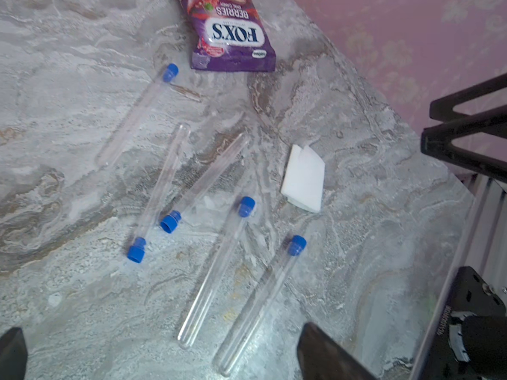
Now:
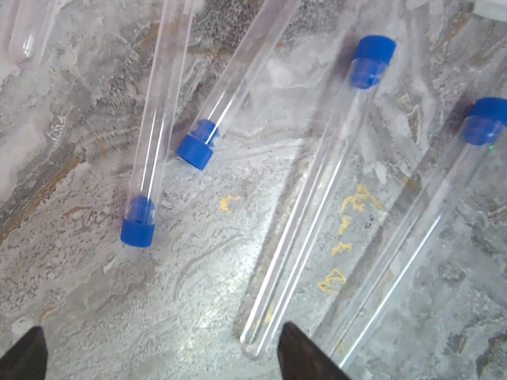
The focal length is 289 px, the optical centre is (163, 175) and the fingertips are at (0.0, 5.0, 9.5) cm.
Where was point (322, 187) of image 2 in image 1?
[226, 260]
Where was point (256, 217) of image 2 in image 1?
[193, 267]
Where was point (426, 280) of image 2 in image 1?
[279, 328]
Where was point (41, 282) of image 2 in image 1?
[74, 273]
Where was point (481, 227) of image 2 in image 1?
[304, 303]
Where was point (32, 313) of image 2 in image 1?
[63, 291]
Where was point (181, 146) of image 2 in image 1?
[163, 220]
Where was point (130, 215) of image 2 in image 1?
[134, 245]
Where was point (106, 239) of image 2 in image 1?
[116, 258]
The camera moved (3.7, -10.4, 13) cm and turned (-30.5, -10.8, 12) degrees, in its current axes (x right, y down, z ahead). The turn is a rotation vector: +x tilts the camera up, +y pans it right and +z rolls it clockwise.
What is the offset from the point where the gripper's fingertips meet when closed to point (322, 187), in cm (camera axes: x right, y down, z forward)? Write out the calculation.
Match in image 1: (226, 260)
Lens distortion: small, but non-square pixels can throw off triangulation
Depth ≈ 15.2 cm
Right of the camera = (x − centre x) × depth ÷ focal length = (322 − 163) × 15.2 ÷ 289 = 8.4 cm
Down from the camera = (y − centre y) × depth ÷ focal length = (187 − 175) × 15.2 ÷ 289 = 0.6 cm
From the fingertips = (right, down, depth) − fingertips = (8.4, 0.6, 15.2) − (0.0, 5.0, 9.5) = (8.4, -4.4, 5.7) cm
Between the fingers? no
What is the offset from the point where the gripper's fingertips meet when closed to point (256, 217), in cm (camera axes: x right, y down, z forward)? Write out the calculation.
Match in image 1: (193, 267)
Lens distortion: small, but non-square pixels can throw off triangulation
Depth ≈ 15.1 cm
Right of the camera = (x − centre x) × depth ÷ focal length = (256 − 163) × 15.1 ÷ 289 = 4.9 cm
Down from the camera = (y − centre y) × depth ÷ focal length = (217 − 175) × 15.1 ÷ 289 = 2.2 cm
From the fingertips = (right, down, depth) − fingertips = (4.9, 2.2, 15.1) − (0.0, 5.0, 9.5) = (4.9, -2.8, 5.6) cm
Between the fingers? no
